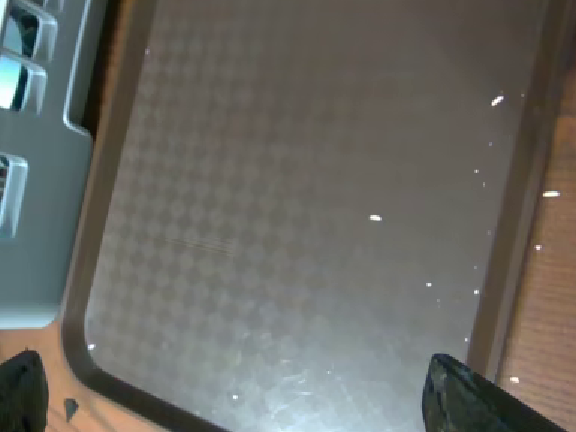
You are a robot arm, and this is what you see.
Q: What depth does the camera see the surface at <503, 286> at? Report lengths in inches. Format: JSON
A: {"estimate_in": 10.7}
Q: What depth would a depth sensor at the camera report for the surface at <261, 180>? Report lengths in inches. Format: JSON
A: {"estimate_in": 13.0}
Q: Which one is closer up, the surface at <12, 365> or the surface at <208, 102>? Format: JSON
A: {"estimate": "surface at <12, 365>"}
Q: Work out how far the surface at <285, 358> is from the surface at <190, 221>. Report lengths in inches. Format: JSON
A: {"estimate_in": 4.6}
Q: Let me know the depth of the surface at <404, 3>. Report lengths in inches. Format: JSON
A: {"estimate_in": 12.1}
Q: Taking depth into account, what's the distance between the surface at <12, 365> and the surface at <208, 102>? Report lengths in inches. Format: JSON
A: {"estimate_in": 11.4}
Q: Looking at this photo, what's the depth of the surface at <285, 358>? Report lengths in inches. Format: JSON
A: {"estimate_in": 12.3}
Q: Given 5.6 inches, is the surface at <190, 221> nearer the camera than that? Format: JSON
A: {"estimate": false}
